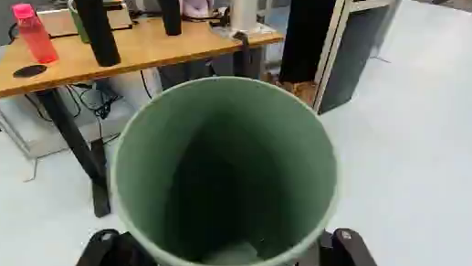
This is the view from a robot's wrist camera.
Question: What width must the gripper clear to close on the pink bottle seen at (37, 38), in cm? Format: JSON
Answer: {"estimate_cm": 6.9}

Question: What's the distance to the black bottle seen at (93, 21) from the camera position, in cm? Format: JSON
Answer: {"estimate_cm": 60.8}

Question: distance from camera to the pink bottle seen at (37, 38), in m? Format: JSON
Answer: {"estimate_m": 0.663}

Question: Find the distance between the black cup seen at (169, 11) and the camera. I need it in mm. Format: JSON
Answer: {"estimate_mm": 881}

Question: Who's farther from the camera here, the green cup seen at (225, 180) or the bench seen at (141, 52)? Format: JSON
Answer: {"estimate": "bench"}

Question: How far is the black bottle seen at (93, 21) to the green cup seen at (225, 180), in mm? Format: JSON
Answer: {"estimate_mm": 680}

